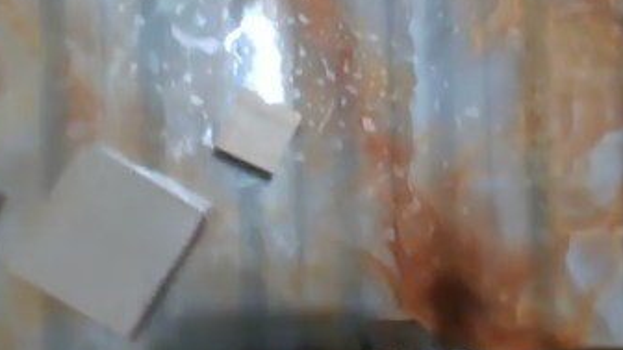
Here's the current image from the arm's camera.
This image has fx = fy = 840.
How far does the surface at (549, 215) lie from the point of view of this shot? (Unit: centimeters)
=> I'd say 40.7 centimeters.
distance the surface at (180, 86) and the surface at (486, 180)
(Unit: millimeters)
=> About 151 millimeters.
